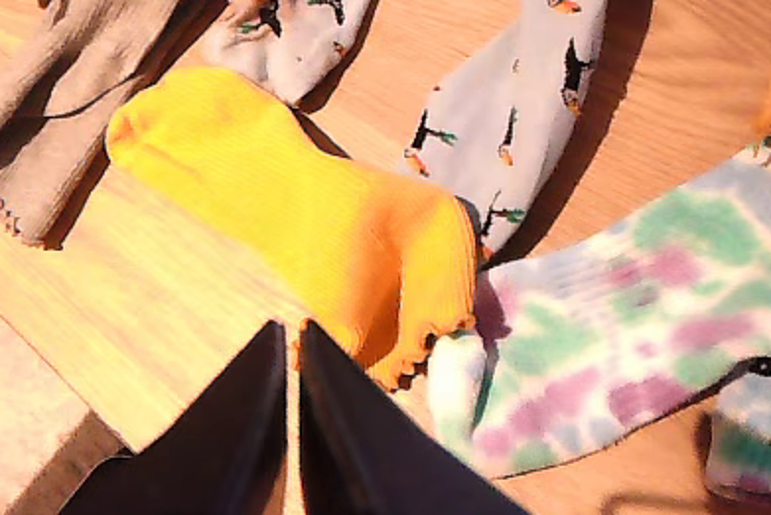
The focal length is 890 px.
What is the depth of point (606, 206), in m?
0.36
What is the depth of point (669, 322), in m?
0.33
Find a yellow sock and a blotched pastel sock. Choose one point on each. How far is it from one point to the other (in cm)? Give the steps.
Yellow sock: at (371, 245), depth ~ 34.1 cm
Blotched pastel sock: at (762, 259), depth ~ 32.3 cm
Offset across the image ~ 13.8 cm
Depth offset = 34.1 - 32.3 = 1.8 cm
Straight-line distance = sqrt(offset across the image**2 + depth offset**2) = sqrt(13.8**2 + 1.8**2) = 13.9 cm
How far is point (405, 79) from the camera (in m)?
0.41
